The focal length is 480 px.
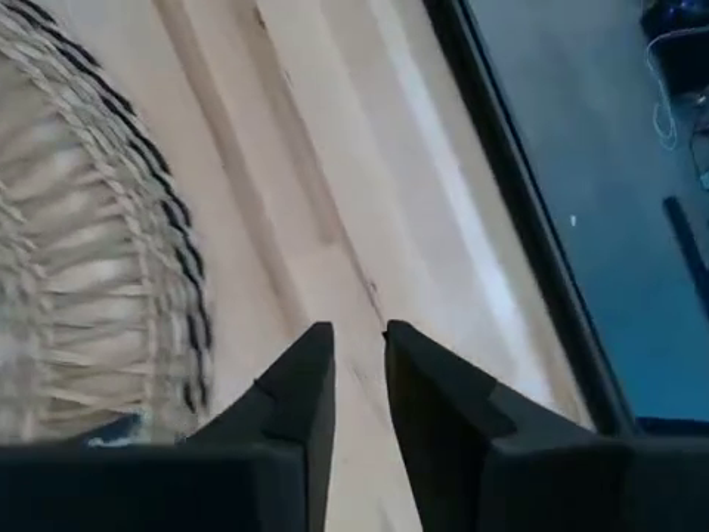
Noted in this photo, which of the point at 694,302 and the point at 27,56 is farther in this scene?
the point at 694,302

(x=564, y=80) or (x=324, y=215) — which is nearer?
(x=324, y=215)

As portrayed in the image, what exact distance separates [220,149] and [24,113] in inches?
3.49

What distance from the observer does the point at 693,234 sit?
2421 mm

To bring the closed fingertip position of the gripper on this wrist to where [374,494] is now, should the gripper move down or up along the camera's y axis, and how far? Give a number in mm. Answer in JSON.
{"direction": "down", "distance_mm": 100}

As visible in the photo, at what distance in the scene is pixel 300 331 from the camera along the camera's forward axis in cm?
24.5

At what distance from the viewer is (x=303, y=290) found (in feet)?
0.825

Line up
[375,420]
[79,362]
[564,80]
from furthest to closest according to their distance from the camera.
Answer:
[564,80]
[375,420]
[79,362]

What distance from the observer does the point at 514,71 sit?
1940 mm

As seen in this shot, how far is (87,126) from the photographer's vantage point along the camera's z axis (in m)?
0.203

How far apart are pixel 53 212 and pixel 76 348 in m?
0.057

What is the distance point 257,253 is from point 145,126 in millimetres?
82

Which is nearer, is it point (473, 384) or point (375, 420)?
point (473, 384)

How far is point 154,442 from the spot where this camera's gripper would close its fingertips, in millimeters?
128

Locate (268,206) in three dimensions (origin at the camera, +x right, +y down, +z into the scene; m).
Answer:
(-0.047, -0.032, 0.251)

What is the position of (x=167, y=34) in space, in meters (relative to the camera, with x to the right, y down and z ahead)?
(-0.098, -0.122, 0.242)

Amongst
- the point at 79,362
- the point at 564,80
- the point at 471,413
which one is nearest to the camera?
the point at 471,413

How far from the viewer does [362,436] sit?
0.251 meters

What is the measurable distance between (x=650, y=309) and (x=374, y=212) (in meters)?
2.178

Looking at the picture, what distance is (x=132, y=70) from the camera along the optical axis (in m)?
0.227

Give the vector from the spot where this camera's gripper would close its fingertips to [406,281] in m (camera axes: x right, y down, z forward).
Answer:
(0.030, -0.009, 0.182)

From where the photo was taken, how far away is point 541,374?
1.119 feet

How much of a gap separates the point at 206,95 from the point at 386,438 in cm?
20.7

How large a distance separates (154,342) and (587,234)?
2033mm

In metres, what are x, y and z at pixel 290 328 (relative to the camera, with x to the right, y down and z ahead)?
(-0.033, 0.032, 0.242)

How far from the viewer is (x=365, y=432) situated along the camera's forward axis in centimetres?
25.3

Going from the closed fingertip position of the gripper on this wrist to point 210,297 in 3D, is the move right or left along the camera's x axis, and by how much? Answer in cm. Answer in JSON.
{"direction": "left", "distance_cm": 7.0}
